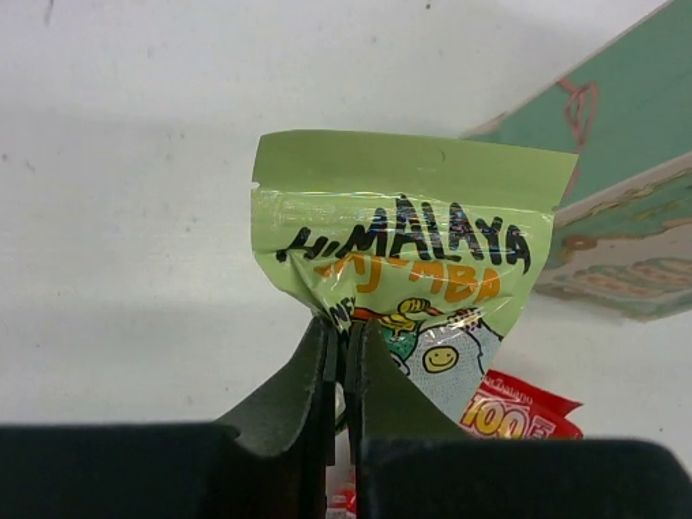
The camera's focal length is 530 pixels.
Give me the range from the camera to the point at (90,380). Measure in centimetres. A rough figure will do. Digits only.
30
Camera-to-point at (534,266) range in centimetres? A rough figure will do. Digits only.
15
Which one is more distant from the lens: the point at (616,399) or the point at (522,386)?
point at (616,399)
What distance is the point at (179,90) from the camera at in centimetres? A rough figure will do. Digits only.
34
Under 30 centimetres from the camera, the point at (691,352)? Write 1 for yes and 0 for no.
0
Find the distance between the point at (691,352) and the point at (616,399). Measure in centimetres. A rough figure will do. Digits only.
12
